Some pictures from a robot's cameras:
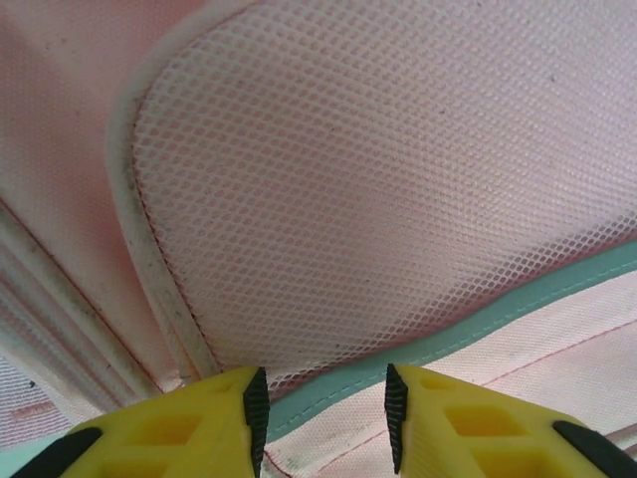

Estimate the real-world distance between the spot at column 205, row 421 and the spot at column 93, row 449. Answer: 0.017 m
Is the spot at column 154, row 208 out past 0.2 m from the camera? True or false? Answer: false
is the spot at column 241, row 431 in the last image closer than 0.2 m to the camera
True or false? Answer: true
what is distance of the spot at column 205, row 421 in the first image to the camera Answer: 0.066 m
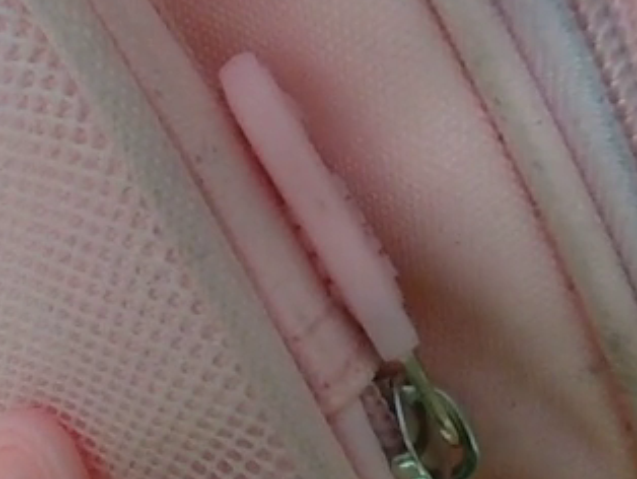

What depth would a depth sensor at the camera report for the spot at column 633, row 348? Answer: 0.073 m
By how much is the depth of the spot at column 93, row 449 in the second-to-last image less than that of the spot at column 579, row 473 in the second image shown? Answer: 0.021 m
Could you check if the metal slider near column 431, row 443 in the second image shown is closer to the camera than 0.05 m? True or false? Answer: false
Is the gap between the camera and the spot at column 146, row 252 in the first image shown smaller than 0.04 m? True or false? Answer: false
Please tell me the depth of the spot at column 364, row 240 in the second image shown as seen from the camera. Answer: 0.070 m
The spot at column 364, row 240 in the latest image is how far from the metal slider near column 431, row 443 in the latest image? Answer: 0.020 m
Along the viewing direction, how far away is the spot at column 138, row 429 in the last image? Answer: 0.074 m
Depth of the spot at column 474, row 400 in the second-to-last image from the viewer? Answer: 0.071 m
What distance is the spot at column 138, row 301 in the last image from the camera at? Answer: 0.069 m
